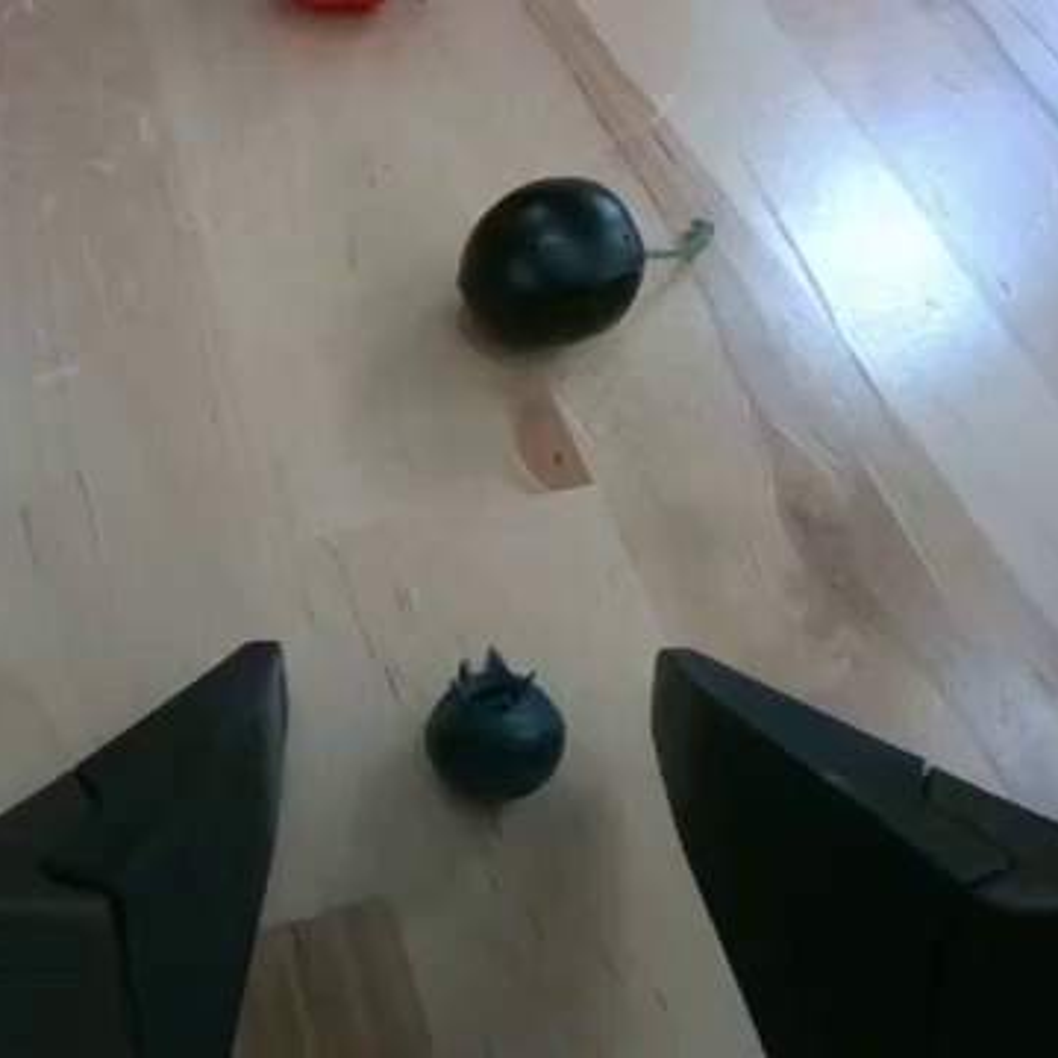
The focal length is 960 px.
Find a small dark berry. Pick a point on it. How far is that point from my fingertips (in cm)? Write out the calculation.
Where the fingertips would meet: at (497, 688), depth ≈ 10.9 cm
Small dark berry: at (495, 733), depth ≈ 10.5 cm
Forward = object depth - fingertip depth = 10.5 - 10.9 = -0.4 cm
Right of the fingertips ≈ -0.1 cm
Down from the fingertips ≈ 0.4 cm
Distance = sqrt(forward^2 + right^2 + down^2) = sqrt((-0.4)^2 + (-0.1)^2 + 0.4^2) = 0.6 cm
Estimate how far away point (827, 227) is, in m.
0.173
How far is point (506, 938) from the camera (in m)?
0.105
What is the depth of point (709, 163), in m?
0.176
